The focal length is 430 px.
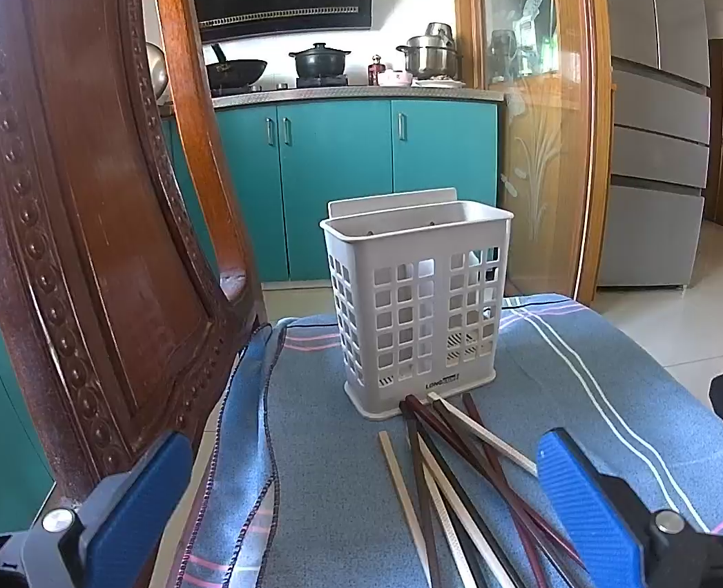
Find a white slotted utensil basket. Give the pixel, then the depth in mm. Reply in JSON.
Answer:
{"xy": [419, 305], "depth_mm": 299}

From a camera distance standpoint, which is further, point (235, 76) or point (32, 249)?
point (235, 76)

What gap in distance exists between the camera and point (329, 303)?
148.3cm

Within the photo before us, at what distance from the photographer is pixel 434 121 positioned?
1.398m

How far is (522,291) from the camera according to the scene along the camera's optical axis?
142.3cm

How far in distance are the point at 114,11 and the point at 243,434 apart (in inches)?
12.06

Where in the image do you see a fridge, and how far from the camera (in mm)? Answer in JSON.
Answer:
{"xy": [650, 146], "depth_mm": 1304}

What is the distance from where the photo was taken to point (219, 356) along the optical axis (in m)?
0.281

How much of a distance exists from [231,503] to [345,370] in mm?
170

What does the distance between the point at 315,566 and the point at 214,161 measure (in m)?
0.311

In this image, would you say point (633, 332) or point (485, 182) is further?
point (485, 182)

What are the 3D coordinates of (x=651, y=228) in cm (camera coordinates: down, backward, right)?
(-28.2, -141.4, 117.4)

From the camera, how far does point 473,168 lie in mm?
1478

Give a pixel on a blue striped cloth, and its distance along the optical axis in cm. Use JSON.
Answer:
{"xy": [340, 560], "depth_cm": 19.8}

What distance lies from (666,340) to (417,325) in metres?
1.354

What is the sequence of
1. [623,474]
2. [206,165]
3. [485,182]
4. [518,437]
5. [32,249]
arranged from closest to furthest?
[32,249]
[623,474]
[518,437]
[206,165]
[485,182]

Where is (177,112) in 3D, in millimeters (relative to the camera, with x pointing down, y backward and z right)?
(-155, -313, -155)

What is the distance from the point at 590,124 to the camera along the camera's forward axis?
2.984 feet

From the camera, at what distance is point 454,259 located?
0.296 metres

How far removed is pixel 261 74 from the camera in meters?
1.496
